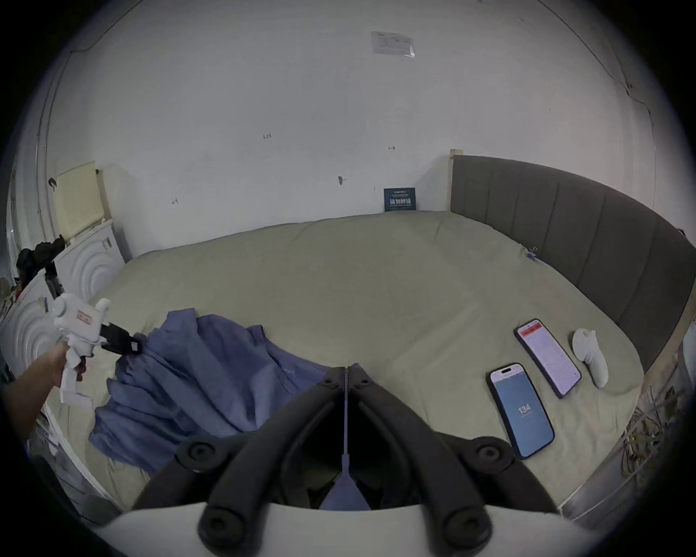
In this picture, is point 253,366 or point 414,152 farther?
point 414,152

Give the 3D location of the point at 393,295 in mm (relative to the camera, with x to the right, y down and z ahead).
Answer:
(95, 34, 422)

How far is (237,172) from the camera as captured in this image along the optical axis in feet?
2.835

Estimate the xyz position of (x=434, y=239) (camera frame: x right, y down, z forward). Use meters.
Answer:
(0.287, -0.133, 0.642)

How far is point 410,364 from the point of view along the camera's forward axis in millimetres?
282

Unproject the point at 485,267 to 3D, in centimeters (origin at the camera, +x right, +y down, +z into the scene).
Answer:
(35.5, -3.0, 45.9)

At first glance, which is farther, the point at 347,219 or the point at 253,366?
the point at 347,219

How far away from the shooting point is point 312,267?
55.4 centimetres

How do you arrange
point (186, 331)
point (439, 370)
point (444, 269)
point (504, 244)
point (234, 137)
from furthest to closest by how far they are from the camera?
1. point (234, 137)
2. point (504, 244)
3. point (444, 269)
4. point (186, 331)
5. point (439, 370)

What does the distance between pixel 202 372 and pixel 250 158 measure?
98.6cm

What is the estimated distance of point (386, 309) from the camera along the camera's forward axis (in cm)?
38.7

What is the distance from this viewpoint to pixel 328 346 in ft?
1.065

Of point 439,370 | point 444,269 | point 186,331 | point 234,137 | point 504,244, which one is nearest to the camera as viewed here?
point 439,370

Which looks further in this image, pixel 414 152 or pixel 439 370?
pixel 414 152

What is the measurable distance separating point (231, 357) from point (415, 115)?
1215 mm

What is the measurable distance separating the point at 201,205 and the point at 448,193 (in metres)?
1.380

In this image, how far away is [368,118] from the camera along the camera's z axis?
804 mm

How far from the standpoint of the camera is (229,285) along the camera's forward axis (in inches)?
20.00

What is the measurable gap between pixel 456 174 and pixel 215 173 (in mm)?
1239

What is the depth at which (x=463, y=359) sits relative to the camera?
0.274 meters

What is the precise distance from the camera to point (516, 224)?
0.528 m

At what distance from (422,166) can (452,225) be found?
0.442 metres

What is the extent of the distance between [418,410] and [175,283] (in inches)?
30.19
